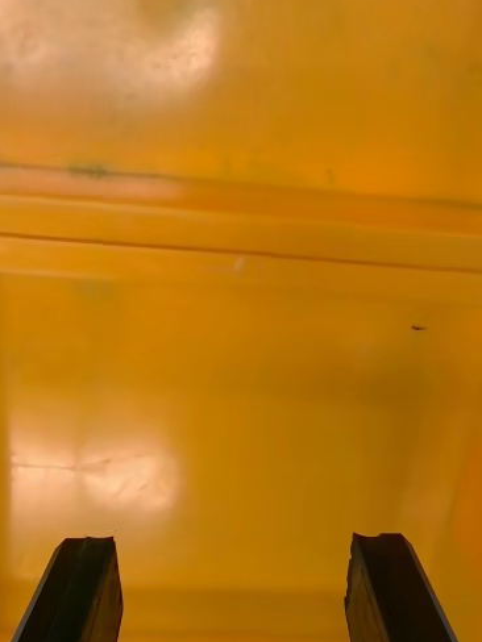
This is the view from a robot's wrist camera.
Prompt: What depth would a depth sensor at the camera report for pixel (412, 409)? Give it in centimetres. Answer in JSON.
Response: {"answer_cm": 30.9}

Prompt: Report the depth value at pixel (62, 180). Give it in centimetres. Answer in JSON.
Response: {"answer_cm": 25.0}

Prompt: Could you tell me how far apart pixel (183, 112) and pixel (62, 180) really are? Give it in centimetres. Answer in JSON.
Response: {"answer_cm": 6.8}

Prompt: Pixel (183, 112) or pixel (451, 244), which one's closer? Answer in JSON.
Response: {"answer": "pixel (451, 244)"}

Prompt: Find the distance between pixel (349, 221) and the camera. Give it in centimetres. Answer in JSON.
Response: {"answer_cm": 20.6}

